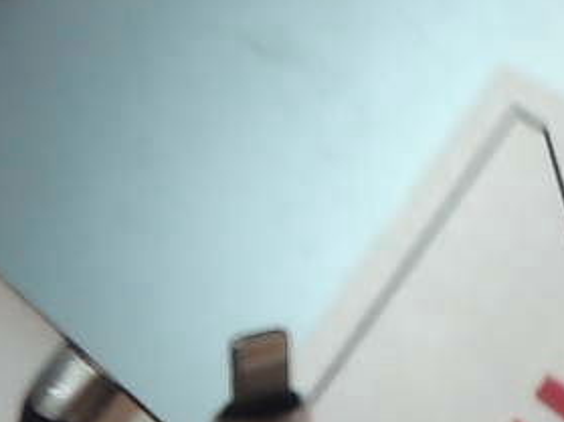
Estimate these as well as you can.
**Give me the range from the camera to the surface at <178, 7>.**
22.0 centimeters

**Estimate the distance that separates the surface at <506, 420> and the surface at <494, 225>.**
3.7 centimeters

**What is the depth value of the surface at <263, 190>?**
19.5 centimeters

